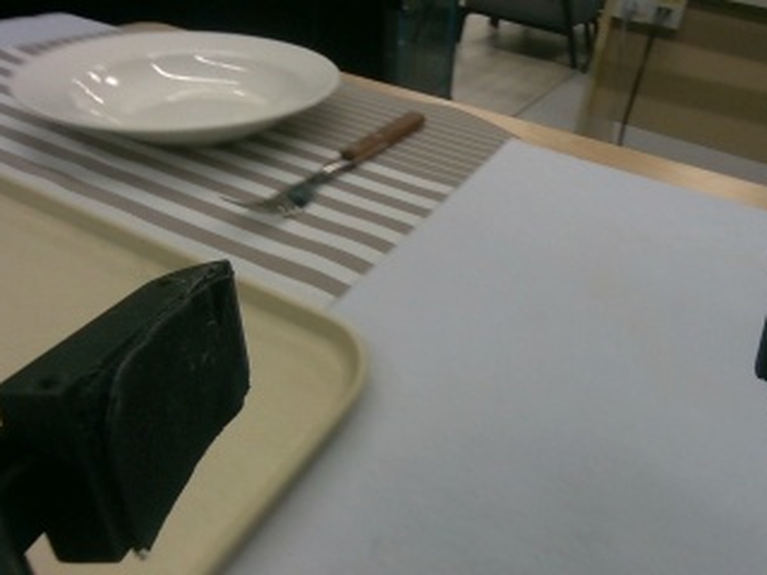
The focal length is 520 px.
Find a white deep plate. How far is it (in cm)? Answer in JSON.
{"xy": [176, 80], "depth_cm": 42.8}
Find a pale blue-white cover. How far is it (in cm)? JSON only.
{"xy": [578, 360], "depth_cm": 24.3}
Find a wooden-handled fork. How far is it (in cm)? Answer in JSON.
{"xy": [339, 159], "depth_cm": 36.6}
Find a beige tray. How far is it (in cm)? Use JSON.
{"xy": [77, 312], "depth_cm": 22.9}
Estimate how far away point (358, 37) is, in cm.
147.4
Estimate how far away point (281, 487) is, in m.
0.171
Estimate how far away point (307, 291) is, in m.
0.259
